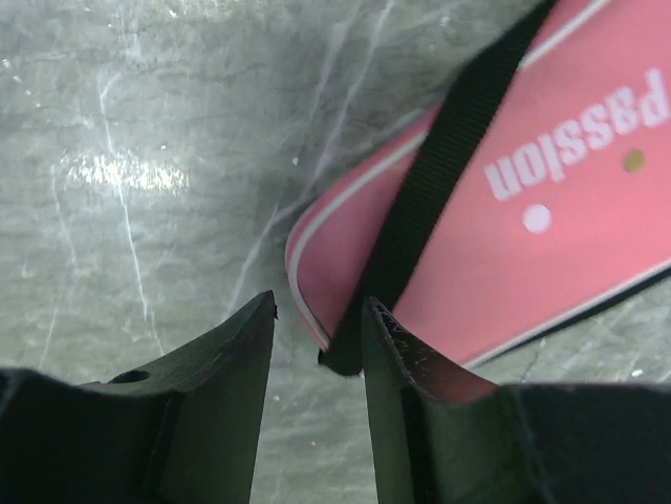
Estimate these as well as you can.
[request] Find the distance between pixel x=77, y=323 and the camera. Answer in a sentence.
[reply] Pixel x=77, y=323 has a depth from the camera of 17.6 cm.
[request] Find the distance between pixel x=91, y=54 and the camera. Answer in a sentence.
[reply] Pixel x=91, y=54 has a depth from the camera of 13.3 cm.
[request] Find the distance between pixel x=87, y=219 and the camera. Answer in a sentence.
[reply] Pixel x=87, y=219 has a depth from the camera of 15.7 cm.
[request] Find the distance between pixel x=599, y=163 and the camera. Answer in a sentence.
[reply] Pixel x=599, y=163 has a depth from the camera of 15.5 cm.
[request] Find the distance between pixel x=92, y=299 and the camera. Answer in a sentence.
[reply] Pixel x=92, y=299 has a depth from the camera of 17.2 cm.
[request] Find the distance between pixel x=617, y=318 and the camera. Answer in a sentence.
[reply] Pixel x=617, y=318 has a depth from the camera of 23.9 cm.
